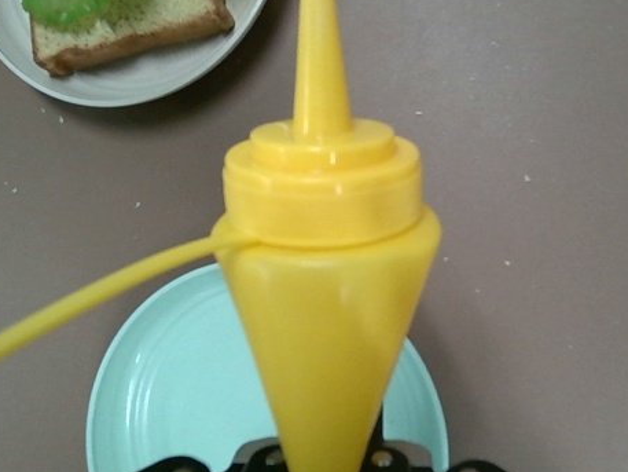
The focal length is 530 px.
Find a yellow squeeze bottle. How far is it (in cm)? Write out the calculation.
Position in the image: (323, 186)
Endpoints: (231, 290), (439, 226)
Span in pixels = sqrt((439 - 231)**2 + (290 - 226)**2) = 218 px
Actual span ~ 4.2 cm
Distance from the camera = focal length * actual span / span in pixels = 530 * 4.2 / 218 = 10.2 cm
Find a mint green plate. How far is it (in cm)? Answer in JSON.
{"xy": [176, 390], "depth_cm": 30.4}
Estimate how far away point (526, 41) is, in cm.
28.8
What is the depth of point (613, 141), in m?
0.280
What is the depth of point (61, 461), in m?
0.321
